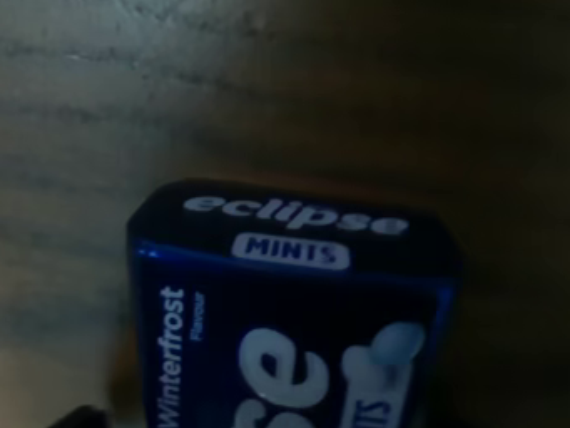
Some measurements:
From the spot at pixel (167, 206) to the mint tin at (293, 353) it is 2.6 cm.
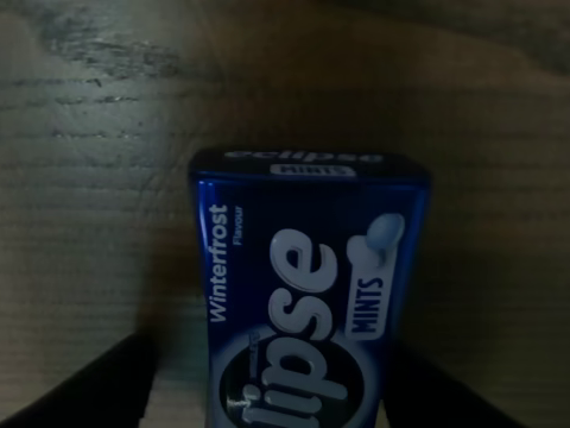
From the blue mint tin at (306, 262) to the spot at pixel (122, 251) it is 4.7 cm.
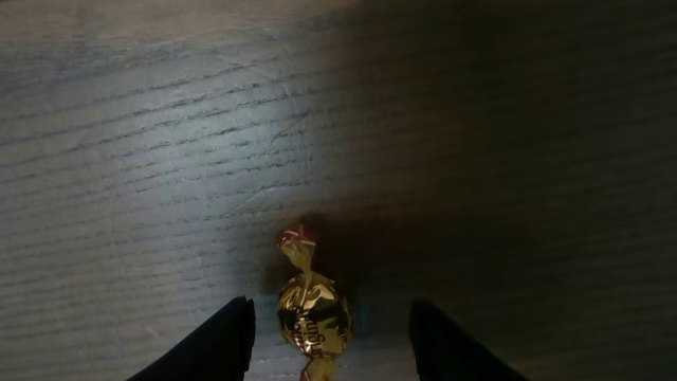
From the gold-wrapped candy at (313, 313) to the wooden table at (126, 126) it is 7.4 cm.
